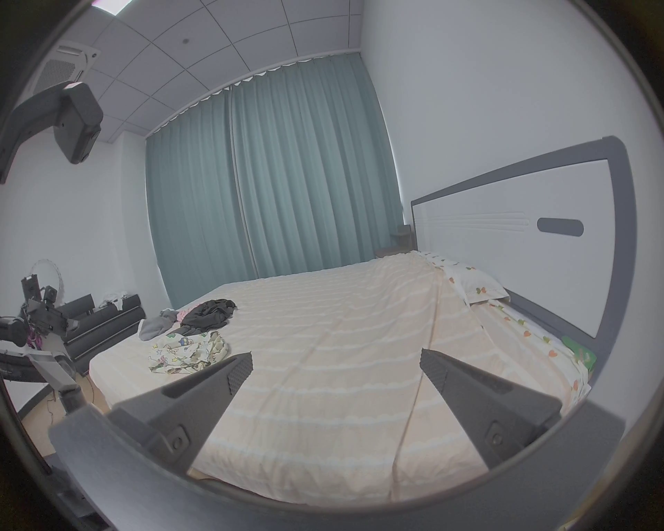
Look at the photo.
What depth would a depth sensor at the camera report for point (x=347, y=335)?
=> 0.540 m
which is nearer, point (x=330, y=294) or point (x=235, y=142)
=> point (x=330, y=294)
point (x=259, y=286) or point (x=384, y=286) nearer to camera
=> point (x=384, y=286)
What's the depth of point (x=270, y=249) in this frame?
=> 1.906 m
does point (x=427, y=140) exceed 0.5 m in distance from the camera
Yes or no?
=> yes
